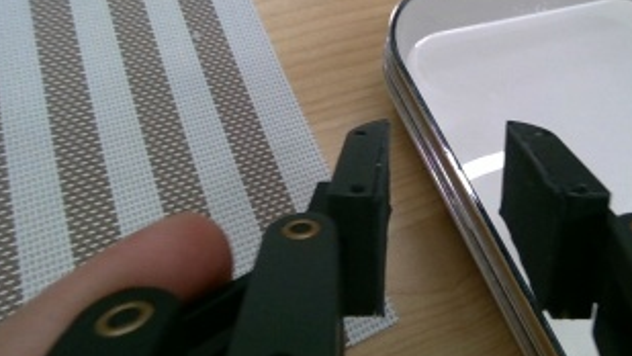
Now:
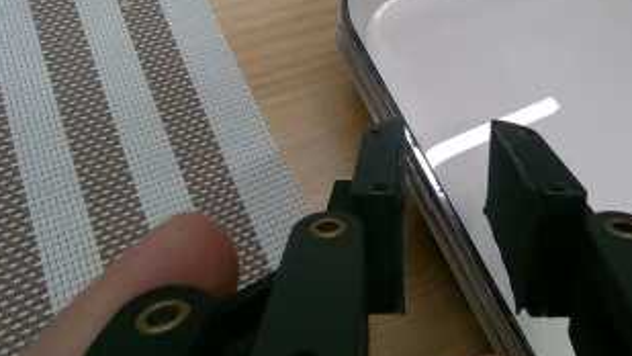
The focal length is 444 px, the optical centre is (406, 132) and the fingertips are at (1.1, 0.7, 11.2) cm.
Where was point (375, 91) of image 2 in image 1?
[421, 120]
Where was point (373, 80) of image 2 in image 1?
[420, 110]
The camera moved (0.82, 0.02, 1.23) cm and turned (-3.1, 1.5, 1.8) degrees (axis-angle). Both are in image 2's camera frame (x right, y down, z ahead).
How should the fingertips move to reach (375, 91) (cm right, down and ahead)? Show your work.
Match in image 1: (421, 120)
Lens distortion: small
With the camera's turn undone = (421, 120) rotated by (3.1, -1.5, -1.8) degrees = (409, 96)
Disparity in x = 409 - 375 = 34 px
Pixels from centre = 409 - 406 = 3 px
Depth = (focal length · move right - pixels from centre · move ahead) / disparity = (444 · 0.82 - 3 · 1.23) / 34 = (364.08 - 3.69) / 34 = 360.39 / 34 = 10.6 cm
Right of the camera = (x - centre x) · depth / focal length = (375 - 406) · 10.6 / 444 = -0.7 cm
Down from the camera = (y - centre y) · depth / focal length = (91 - 132) · 10.6 / 444 = -1.0 cm
Offset = (right, down, depth) - fingertips = (-0.7, -1.0, 10.6) - (1.1, 0.7, 11.2) = (-1.8, -1.7, -0.6) cm
Would closing now pinch that exact spot? maybe
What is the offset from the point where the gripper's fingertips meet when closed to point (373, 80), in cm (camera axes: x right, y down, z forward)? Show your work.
Match in image 1: (420, 110)
Lens distortion: small
With the camera's turn undone = (420, 110) rotated by (3.1, -1.5, -1.8) degrees = (407, 86)
Disparity in x = 407 - 373 = 34 px
Pixels from centre = 407 - 406 = 1 px
Depth = (focal length · move right - pixels from centre · move ahead) / disparity = (444 · 0.82 - 1 · 1.23) / 34 = (364.08 - 1.23) / 34 = 362.85 / 34 = 10.7 cm
Right of the camera = (x - centre x) · depth / focal length = (373 - 406) · 10.7 / 444 = -0.8 cm
Down from the camera = (y - centre y) · depth / focal length = (80 - 132) · 10.7 / 444 = -1.3 cm
Offset = (right, down, depth) - fingertips = (-0.8, -1.3, 10.7) - (1.1, 0.7, 11.2) = (-1.9, -2.0, -0.5) cm
Would closing now pinch that exact spot? no
